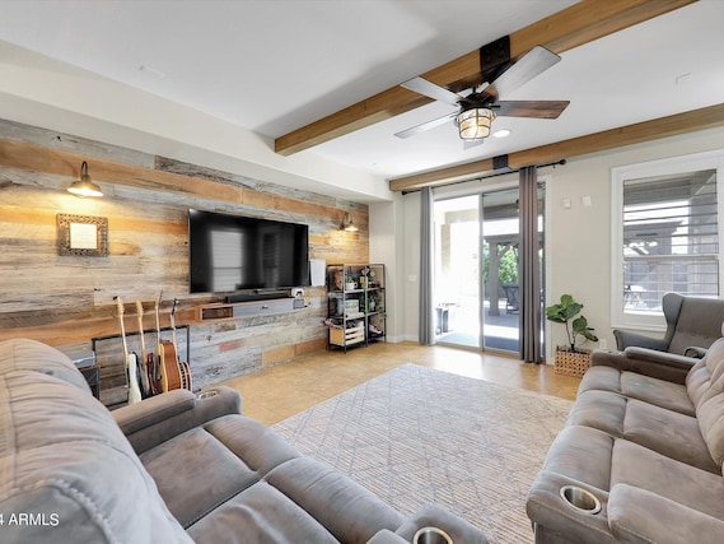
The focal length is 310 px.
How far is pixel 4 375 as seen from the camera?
83 centimetres

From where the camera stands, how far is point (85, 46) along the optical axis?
2183 mm

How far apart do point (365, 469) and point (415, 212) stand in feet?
14.0

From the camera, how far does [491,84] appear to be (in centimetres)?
203

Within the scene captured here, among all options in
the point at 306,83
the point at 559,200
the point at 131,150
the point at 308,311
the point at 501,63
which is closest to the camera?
the point at 501,63

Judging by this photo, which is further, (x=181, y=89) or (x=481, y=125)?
(x=181, y=89)

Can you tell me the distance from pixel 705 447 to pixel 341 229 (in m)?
4.50

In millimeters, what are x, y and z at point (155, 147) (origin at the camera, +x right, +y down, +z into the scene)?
(-1925, -1172, 3065)

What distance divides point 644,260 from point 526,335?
1611 mm

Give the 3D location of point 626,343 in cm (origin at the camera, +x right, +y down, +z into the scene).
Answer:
(263, 71, 299)

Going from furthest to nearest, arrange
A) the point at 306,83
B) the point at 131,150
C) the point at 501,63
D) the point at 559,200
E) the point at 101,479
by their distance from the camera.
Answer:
the point at 559,200
the point at 131,150
the point at 306,83
the point at 501,63
the point at 101,479

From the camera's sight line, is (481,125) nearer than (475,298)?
Yes

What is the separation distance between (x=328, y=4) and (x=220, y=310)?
3.03 meters

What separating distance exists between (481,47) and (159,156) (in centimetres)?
314

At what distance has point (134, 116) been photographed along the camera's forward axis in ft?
8.74

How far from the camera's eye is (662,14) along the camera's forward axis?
64.8 inches

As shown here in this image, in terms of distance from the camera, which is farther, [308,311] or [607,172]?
[308,311]

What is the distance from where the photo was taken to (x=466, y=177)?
184 inches

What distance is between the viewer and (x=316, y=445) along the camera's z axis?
2361 mm

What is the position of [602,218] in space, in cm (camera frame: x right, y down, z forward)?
(296, -65, 372)

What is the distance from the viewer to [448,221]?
18.3 feet

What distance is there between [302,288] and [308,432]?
2.35 metres

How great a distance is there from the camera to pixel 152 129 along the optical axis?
275 centimetres
